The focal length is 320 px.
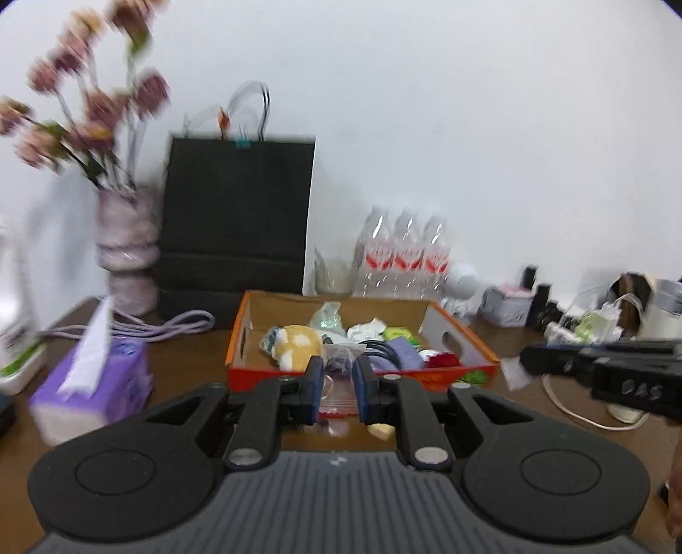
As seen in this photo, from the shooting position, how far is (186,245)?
1.580 ft

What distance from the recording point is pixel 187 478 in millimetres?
48

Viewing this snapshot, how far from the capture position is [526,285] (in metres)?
0.723

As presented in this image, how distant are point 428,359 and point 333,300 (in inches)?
7.48

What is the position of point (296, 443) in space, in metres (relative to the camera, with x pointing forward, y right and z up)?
(0.303, -0.046, -0.164)

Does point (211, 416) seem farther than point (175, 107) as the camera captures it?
No

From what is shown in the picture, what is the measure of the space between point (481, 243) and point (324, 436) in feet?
1.877

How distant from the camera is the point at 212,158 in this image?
457mm

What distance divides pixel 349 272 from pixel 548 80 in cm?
74.7

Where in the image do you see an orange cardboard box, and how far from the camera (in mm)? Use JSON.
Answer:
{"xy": [346, 303], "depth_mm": 543}

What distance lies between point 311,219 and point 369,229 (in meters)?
0.115

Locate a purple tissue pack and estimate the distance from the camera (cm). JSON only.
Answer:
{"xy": [94, 384], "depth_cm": 21.1}

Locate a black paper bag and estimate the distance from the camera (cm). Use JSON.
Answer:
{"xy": [239, 213], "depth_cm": 48.7}

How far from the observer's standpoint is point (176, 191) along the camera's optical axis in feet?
1.489

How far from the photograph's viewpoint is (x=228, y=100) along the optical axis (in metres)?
0.515

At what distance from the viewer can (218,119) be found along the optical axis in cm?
47.3

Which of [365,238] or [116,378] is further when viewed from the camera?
[365,238]

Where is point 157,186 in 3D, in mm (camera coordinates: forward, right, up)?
(487, -329, 179)

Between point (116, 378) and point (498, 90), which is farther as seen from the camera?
point (498, 90)

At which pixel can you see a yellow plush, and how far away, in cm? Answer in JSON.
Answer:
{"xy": [299, 345], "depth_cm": 39.2}

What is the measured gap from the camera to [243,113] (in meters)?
0.523

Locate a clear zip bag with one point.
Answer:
(337,401)

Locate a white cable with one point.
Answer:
(606,427)
